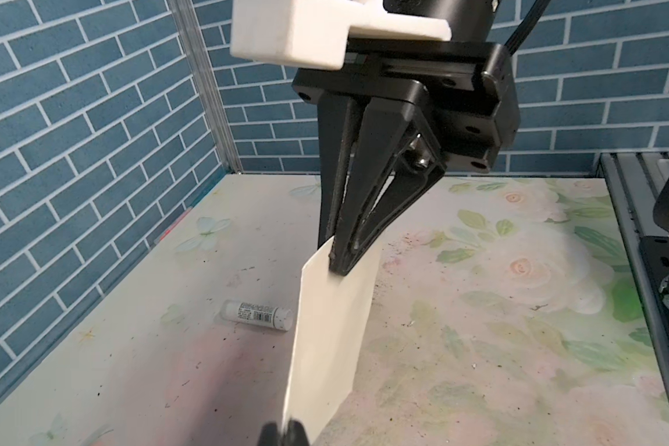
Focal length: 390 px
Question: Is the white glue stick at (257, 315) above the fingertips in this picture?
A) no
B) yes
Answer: B) yes

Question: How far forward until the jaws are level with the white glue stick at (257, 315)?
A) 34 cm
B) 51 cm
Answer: A) 34 cm

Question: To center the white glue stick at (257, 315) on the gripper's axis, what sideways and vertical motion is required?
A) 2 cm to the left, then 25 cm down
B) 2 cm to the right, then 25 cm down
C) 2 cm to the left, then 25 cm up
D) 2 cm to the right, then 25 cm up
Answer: A) 2 cm to the left, then 25 cm down

